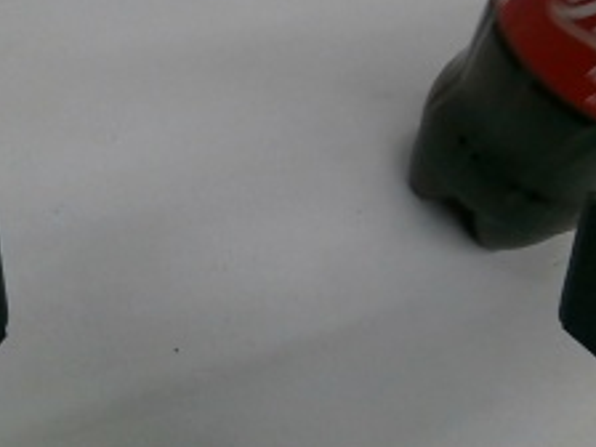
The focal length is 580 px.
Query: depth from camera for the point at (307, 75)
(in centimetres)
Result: 21.2 centimetres or so.
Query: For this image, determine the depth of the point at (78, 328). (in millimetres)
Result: Roughly 151 millimetres from the viewpoint.
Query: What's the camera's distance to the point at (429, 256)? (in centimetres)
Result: It's roughly 18.8 centimetres from the lens.
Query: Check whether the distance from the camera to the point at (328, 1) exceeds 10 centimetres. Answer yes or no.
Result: Yes.
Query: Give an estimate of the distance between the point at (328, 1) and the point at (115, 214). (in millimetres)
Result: About 127 millimetres apart.
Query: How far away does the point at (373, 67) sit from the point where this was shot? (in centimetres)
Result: That's 22.1 centimetres.
